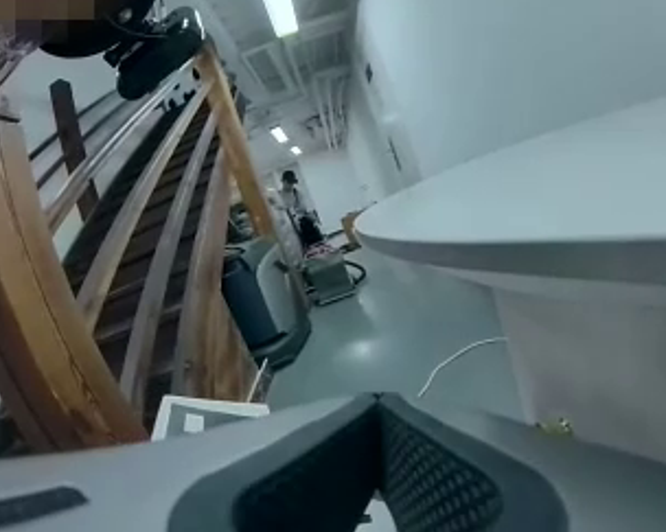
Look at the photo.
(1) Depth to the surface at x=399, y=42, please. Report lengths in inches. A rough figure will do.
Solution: 68 in or so.
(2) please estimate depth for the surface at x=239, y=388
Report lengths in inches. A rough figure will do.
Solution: Depth: 57 in.
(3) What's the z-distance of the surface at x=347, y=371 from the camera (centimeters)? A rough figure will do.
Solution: I'd say 161 cm.
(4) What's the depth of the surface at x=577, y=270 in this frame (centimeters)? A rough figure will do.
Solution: Approximately 5 cm.
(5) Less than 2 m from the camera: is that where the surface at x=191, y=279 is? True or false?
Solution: true
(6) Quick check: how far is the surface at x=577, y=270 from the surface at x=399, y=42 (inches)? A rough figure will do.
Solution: roughly 86 in
